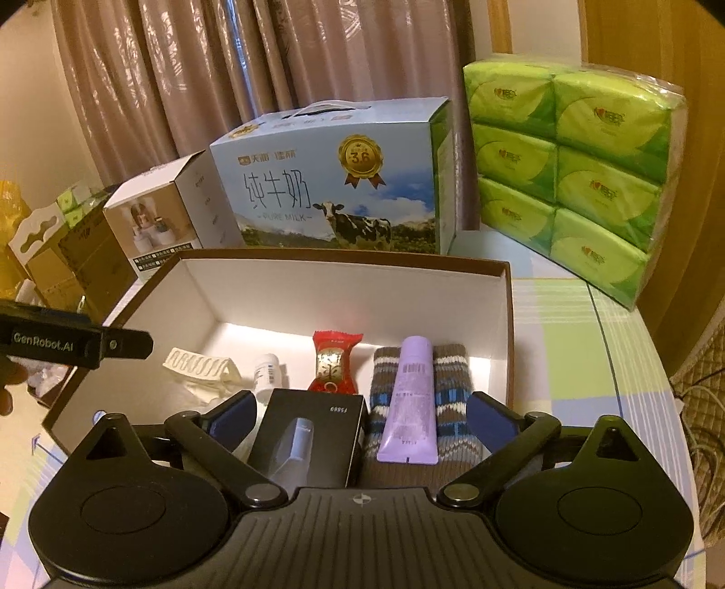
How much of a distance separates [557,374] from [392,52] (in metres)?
1.147

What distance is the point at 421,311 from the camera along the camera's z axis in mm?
291

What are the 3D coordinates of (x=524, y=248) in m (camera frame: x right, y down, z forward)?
(0.226, -0.090, 0.427)

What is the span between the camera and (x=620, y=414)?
23.6cm

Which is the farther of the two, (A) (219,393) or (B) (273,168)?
(B) (273,168)

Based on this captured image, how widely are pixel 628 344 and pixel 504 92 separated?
1.033ft

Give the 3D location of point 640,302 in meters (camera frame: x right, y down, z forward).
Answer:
(0.375, -0.015, 0.342)

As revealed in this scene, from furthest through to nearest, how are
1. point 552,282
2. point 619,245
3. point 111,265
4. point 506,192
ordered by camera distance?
point 111,265, point 506,192, point 552,282, point 619,245

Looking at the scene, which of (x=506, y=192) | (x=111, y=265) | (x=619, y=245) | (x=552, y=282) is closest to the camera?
(x=619, y=245)

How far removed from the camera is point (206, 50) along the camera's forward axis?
2.886 feet

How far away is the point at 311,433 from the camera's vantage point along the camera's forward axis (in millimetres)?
238

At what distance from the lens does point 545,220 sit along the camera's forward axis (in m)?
0.369

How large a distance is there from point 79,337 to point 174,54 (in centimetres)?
141.8

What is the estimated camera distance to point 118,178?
134.3cm

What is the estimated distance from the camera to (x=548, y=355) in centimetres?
30.2

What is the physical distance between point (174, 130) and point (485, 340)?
4.782 feet

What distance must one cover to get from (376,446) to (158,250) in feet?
1.266

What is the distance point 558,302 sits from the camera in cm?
34.8

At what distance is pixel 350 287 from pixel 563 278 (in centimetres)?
27.7

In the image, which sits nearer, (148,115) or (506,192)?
(506,192)

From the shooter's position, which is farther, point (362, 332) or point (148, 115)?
point (148, 115)

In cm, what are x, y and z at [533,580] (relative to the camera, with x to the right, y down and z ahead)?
(2.5, 3.9, 3.3)

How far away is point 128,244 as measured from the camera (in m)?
0.391
